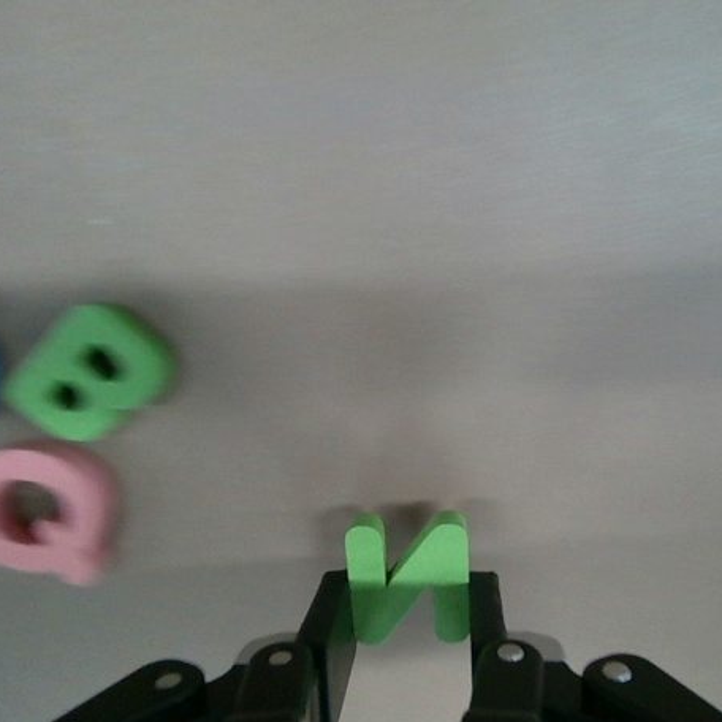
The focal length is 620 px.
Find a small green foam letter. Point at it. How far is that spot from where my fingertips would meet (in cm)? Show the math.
Where the fingertips would meet: pixel (409, 605), depth ~ 16.4 cm
Small green foam letter: pixel (434, 562), depth ~ 14.3 cm
Ahead = object depth - fingertip depth = 14.3 - 16.4 = -2.1 cm
Right of the fingertips ~ 0.7 cm
Down from the fingertips ~ -1.7 cm
Total distance = sqrt(ahead**2 + right**2 + down**2) = sqrt((-2.1)**2 + 0.7**2 + (-1.7)**2) = 2.8 cm
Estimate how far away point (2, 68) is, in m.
0.133
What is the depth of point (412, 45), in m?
0.138
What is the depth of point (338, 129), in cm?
14.1
